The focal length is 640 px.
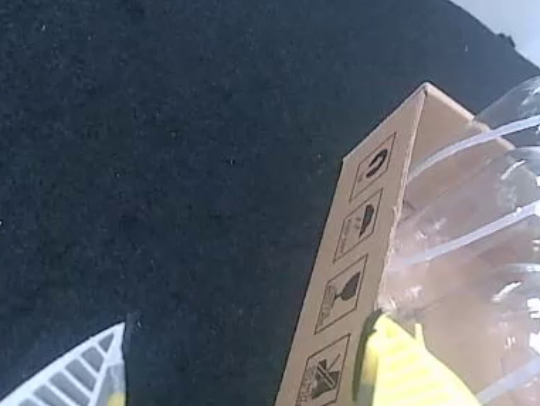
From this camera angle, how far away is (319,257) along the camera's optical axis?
0.251 metres

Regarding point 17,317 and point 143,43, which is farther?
point 143,43

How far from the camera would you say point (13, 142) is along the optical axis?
0.207 metres

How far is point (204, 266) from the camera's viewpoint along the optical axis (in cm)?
22.4

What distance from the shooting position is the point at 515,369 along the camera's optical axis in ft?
0.526

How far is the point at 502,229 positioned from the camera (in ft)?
0.670

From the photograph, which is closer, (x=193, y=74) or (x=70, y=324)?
(x=70, y=324)

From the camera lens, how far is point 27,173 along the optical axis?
0.671 feet

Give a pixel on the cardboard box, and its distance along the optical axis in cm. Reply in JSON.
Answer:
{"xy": [349, 288], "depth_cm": 21.0}

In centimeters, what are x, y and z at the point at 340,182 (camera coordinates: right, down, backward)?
(3.0, -0.9, -27.9)

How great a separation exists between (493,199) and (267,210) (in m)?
0.082

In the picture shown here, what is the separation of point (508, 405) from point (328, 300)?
72 mm

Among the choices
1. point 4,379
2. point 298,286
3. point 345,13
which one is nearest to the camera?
point 4,379

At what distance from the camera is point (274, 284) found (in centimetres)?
23.6

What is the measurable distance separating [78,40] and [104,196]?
6.8 cm

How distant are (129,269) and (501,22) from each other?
197.3cm

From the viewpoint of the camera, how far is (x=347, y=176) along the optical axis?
0.274m

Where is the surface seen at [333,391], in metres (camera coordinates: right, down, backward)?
(0.018, 0.053, -0.183)
